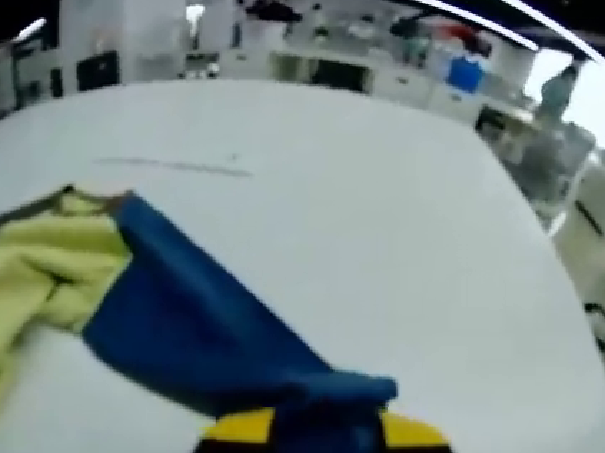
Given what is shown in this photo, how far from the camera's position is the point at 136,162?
1.313 feet

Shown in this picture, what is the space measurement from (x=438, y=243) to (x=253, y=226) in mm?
196

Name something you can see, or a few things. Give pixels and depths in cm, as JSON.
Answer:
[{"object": "blue sleeve", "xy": [193, 326], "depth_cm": 19.2}]

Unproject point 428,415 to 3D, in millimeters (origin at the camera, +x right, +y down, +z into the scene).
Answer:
(83, 122, 156)

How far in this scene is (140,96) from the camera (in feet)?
2.508

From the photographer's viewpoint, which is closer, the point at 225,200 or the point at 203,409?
the point at 203,409

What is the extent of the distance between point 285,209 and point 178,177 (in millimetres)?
156

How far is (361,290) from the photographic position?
0.787 feet

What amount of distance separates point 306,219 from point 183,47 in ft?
8.480

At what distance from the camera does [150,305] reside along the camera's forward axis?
0.659ft

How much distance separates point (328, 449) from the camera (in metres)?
0.130

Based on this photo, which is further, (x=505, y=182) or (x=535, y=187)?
(x=535, y=187)

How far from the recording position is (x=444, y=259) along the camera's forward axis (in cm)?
28.3

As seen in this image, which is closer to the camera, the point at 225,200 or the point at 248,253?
the point at 248,253

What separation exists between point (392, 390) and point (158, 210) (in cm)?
28.4

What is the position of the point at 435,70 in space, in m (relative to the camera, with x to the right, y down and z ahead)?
(1.153, -1.467, 2.275)

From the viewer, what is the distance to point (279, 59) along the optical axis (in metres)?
2.193

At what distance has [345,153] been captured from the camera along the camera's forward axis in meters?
0.460
